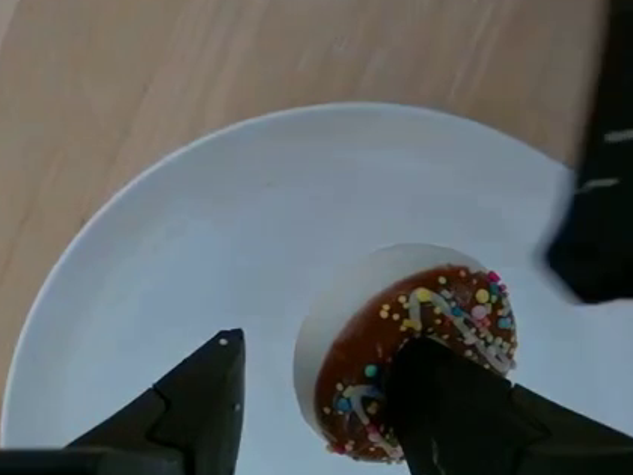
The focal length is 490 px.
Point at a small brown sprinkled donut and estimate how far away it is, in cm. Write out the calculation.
Position in the image: (442, 300)
Edges: (310, 422), (491, 270)
Span in pixels = sqrt((491 - 310)^2 + (422 - 270)^2) = 236 px
True span ≈ 5.1 cm
Depth = focal length * true span / span in pixels = 490 * 5.1 / 236 = 10.6 cm
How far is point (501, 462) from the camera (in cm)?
6.2
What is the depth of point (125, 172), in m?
0.153
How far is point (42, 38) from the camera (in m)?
0.150
